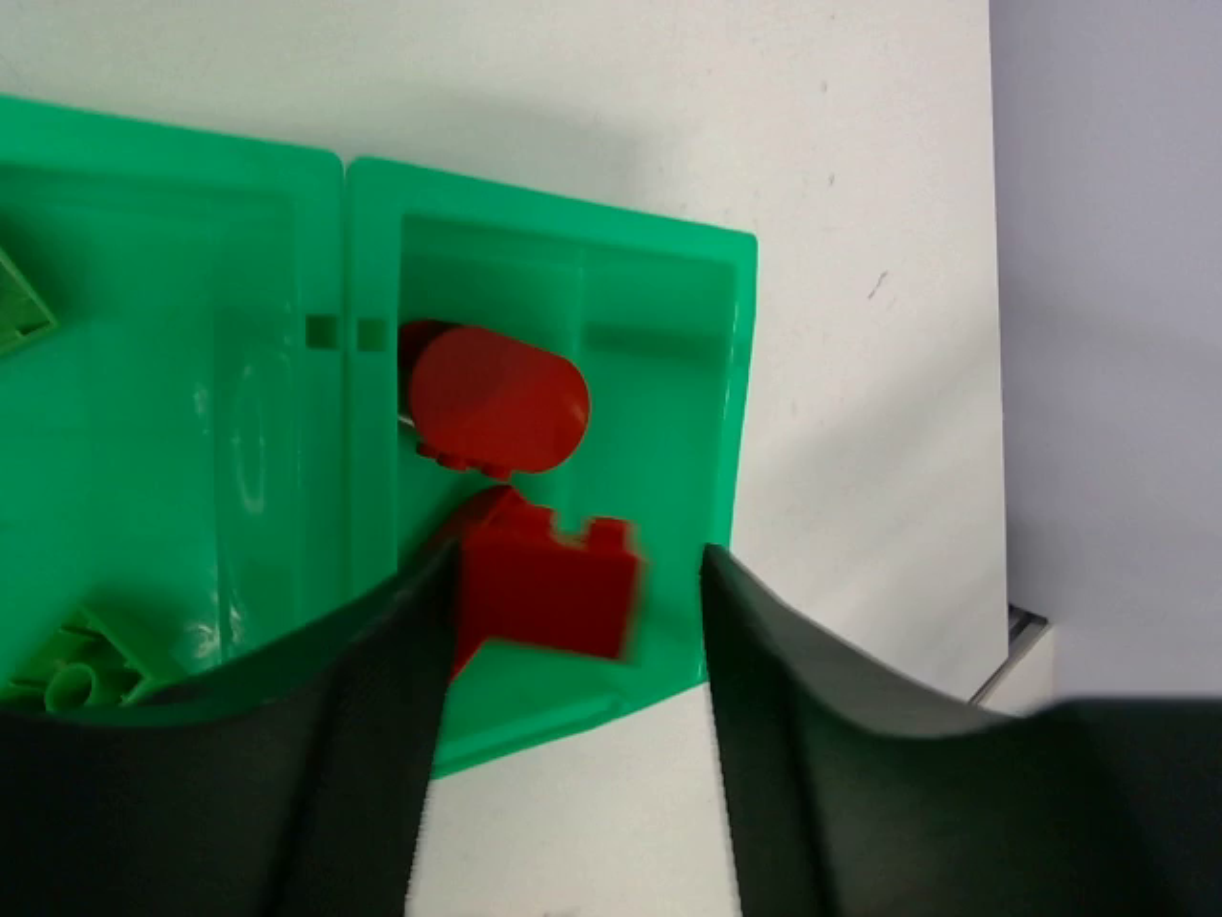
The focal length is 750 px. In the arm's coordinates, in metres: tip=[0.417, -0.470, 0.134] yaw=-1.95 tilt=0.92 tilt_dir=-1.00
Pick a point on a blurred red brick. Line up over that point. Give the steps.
Blurred red brick: pixel (547, 581)
Spot straight below the gripper: (578, 552)
Error right in the image ≈ -0.011 m
Error up in the image ≈ -0.003 m
Image right, in the arm's axes = (cos(yaw), sin(yaw)) = (cos(-1.95), sin(-1.95)) = (-0.370, -0.929)
Image up, in the arm's axes = (-sin(yaw), cos(yaw)) = (0.929, -0.370)
Move = error right · image right + error up · image up = -0.011 · (-0.370, -0.929) + (-0.003) · (0.929, -0.370) = (0.001, 0.011) m
Target = tip + move = (0.417, -0.470) + (0.001, 0.011) = (0.418, -0.459) m
Distance to move = √(0.001² + 0.011²) = 0.011 m
Lined up before moving (within 0.02 m)? 0.011 < 0.02, so yes
